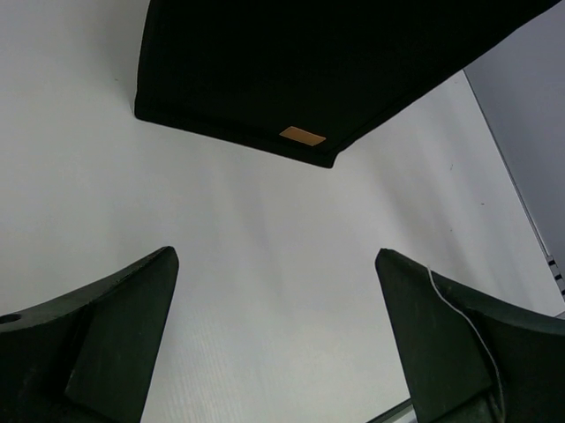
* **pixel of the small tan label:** (302, 134)
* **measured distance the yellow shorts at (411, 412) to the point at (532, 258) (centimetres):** yellow shorts not visible
